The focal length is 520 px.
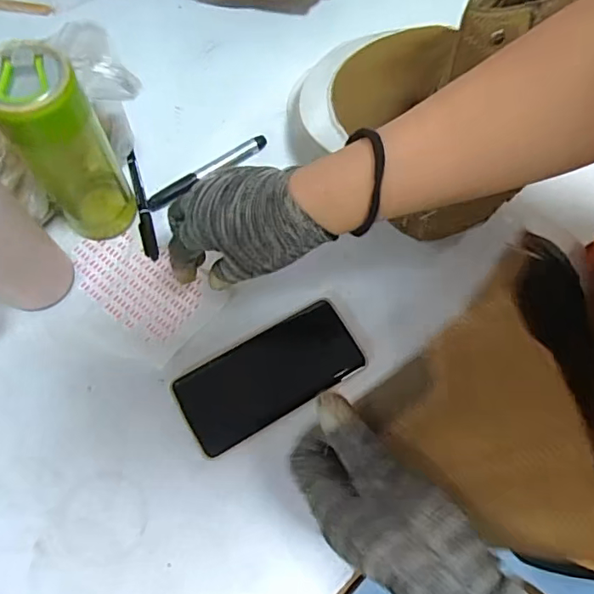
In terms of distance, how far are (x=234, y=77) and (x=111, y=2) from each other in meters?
0.184

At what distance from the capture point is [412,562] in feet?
0.868

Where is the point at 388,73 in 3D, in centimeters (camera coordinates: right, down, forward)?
(8.2, -19.9, 44.8)

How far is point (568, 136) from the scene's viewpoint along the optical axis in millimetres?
276

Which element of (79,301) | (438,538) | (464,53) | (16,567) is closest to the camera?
(438,538)

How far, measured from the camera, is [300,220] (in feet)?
1.118

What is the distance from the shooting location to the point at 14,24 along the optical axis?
23.97 inches

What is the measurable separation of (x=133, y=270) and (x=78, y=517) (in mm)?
213

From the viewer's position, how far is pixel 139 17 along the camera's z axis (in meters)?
0.599

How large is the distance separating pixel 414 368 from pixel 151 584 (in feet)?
0.919

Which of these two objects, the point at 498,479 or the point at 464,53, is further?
the point at 464,53

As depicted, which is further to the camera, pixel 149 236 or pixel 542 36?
pixel 149 236

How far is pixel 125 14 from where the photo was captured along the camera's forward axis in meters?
0.600

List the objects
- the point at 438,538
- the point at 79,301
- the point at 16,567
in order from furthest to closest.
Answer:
the point at 79,301 > the point at 16,567 > the point at 438,538

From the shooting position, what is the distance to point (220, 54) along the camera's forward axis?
0.603 meters

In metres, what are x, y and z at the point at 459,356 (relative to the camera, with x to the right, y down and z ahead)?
(0.085, 0.031, 0.272)

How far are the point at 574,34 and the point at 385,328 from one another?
11.30 inches

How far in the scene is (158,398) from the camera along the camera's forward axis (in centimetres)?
45.9

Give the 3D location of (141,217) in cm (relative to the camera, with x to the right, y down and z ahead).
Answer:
(-15.2, -7.8, 50.6)

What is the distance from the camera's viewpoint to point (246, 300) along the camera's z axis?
482 millimetres

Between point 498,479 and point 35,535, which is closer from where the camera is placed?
point 498,479

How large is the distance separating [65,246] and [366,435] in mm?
355

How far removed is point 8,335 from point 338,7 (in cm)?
53.4
